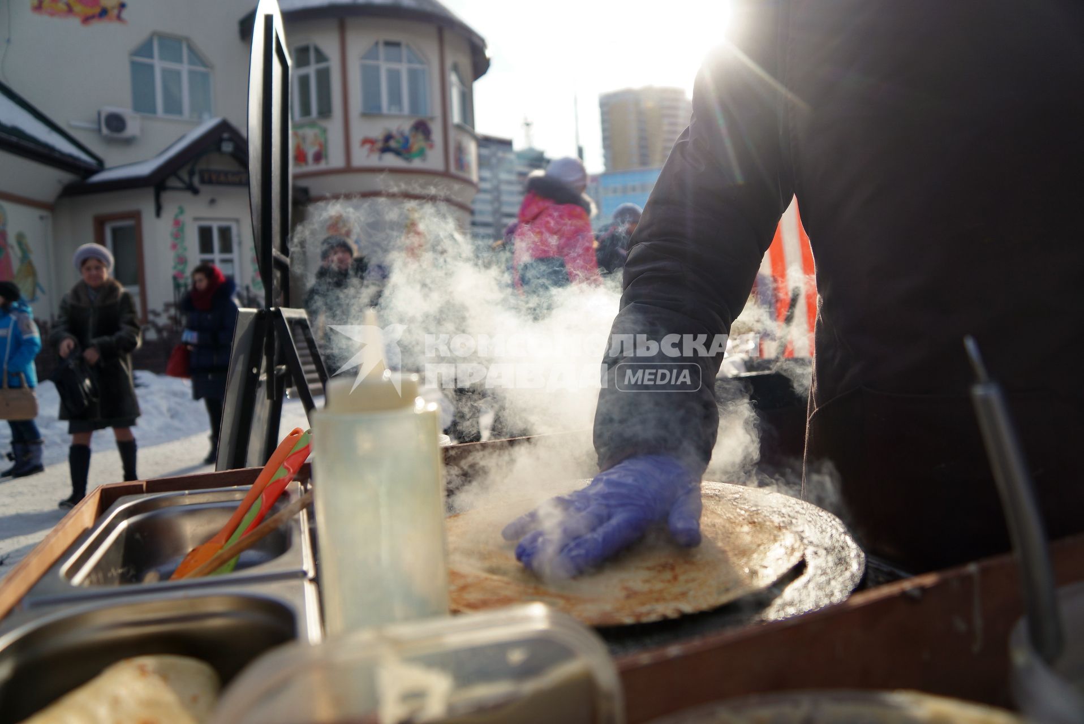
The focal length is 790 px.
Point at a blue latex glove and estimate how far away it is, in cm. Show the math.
Location: (609, 516)
Opposite edges: (516, 553), (698, 481)
Apparent size = √((698 − 516)² + (553 − 481)²) = 196 px
Real size ≈ 18.3 cm
Distance from the camera = focal length × real size / apparent size = 790 × 18.3 / 196 = 73.8 cm
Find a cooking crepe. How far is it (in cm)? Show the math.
Location: (629, 573)
Opposite edges: (450, 573), (801, 557)
Apparent size = √((801 − 450)² + (573 − 557)²) = 351 px
Real size ≈ 31.6 cm
Distance from the camera = focal length × real size / apparent size = 790 × 31.6 / 351 = 71.1 cm
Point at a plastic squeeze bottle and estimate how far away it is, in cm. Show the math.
Location: (377, 499)
Opposite edges: (371, 310), (384, 622)
Apparent size = √((384 − 371)² + (622 − 310)²) = 312 px
Real size ≈ 19.6 cm
Distance from the camera = focal length × real size / apparent size = 790 × 19.6 / 312 = 49.6 cm
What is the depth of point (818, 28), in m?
0.870
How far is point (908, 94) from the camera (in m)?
0.817
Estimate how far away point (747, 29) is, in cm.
94.6
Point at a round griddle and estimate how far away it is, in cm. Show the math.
Location: (783, 596)
Opposite edges: (614, 655), (848, 533)
Apparent size = √((848 − 614)² + (655 − 533)²) = 264 px
Real size ≈ 22.7 cm
Distance from the camera = focal length × real size / apparent size = 790 × 22.7 / 264 = 67.9 cm
